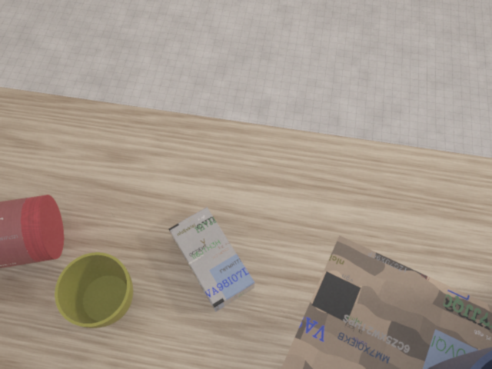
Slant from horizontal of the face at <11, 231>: 20 deg
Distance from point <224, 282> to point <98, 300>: 0.113 m
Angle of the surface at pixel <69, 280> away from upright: 7 deg
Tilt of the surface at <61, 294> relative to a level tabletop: 86 deg
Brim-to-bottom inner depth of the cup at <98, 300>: 0.041 m
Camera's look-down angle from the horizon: 65 deg
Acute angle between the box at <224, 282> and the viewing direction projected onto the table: 33 deg
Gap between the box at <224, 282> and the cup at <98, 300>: 0.048 m
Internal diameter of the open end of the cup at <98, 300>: 0.055 m
